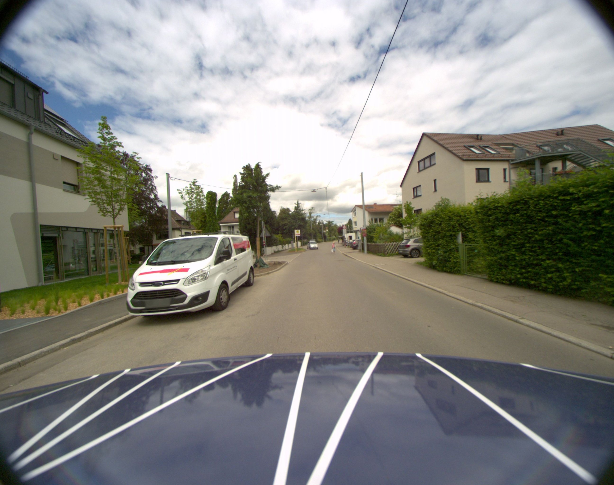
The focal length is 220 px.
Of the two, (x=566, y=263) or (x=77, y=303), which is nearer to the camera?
(x=566, y=263)

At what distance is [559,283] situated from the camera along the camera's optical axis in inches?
190

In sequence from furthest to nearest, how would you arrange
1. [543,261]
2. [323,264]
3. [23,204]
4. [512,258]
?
[323,264]
[23,204]
[512,258]
[543,261]

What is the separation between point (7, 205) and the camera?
27.7ft

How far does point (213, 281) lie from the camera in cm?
501

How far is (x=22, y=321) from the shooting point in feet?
17.6

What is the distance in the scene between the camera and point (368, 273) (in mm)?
11221

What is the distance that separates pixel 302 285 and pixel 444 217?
20.6ft

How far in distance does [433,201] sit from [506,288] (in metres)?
20.1

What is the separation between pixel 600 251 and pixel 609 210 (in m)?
0.80

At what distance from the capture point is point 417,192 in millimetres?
26320

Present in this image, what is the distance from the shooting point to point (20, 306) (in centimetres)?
596

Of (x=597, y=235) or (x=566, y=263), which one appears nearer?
(x=597, y=235)

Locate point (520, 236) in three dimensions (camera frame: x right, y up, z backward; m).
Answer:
(5.44, 0.22, -5.52)

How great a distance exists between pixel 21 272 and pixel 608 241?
17.9 meters

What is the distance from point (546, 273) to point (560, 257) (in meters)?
0.49

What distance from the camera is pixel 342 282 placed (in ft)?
28.5

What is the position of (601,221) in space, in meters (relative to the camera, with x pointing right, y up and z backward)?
(5.45, 0.45, -4.01)

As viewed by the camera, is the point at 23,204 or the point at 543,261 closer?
the point at 543,261

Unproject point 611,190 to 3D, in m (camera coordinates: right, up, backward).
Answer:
(5.27, 0.94, -3.74)

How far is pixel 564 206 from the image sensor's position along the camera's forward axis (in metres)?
4.50

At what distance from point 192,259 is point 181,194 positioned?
11.2 m

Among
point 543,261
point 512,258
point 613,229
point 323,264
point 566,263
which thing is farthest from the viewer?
point 323,264
